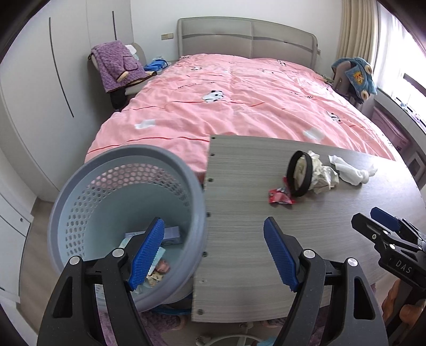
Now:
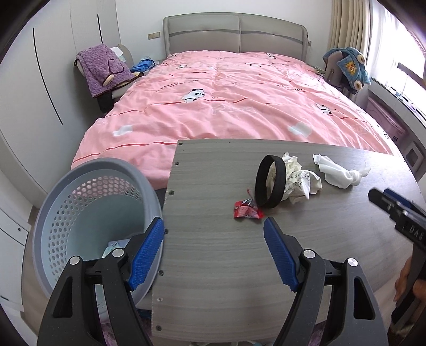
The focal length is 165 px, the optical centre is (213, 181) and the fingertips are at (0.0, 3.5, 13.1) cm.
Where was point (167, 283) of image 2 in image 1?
[211, 264]
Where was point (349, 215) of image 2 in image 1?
[360, 208]
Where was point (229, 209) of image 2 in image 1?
[264, 196]
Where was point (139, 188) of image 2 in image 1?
[182, 172]
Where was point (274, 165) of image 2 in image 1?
[303, 159]
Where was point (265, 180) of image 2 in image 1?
[293, 172]
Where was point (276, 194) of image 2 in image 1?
[305, 184]
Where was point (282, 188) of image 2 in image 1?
[309, 178]
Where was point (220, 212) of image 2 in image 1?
[257, 198]
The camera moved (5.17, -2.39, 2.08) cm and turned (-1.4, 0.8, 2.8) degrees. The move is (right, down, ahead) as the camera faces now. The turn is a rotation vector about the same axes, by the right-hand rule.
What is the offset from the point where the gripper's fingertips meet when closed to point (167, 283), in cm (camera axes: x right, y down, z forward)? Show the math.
Match in image 1: (211, 264)
Lens distortion: too large to triangulate
Depth by eye ≈ 15.5 cm
Right of the camera ≈ -5.3 cm
Down from the camera ≈ 11.5 cm
Offset = (right, down, depth) - fingertips = (-5.3, 11.5, 15.5) - (0.0, 3.5, 13.1) = (-5.3, 8.0, 2.4) cm
Would closing now pinch that exact spot? no
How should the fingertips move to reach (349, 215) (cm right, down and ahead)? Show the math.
Match in image 1: (360, 208)
Lens distortion: too large to triangulate
Depth by eye ≈ 19.2 cm
Right of the camera ≈ 21.8 cm
Down from the camera ≈ 5.5 cm
Offset = (right, down, depth) - fingertips = (21.8, 5.5, 19.2) - (0.0, 3.5, 13.1) = (21.8, 2.0, 6.1) cm
Would closing now pinch that exact spot? no
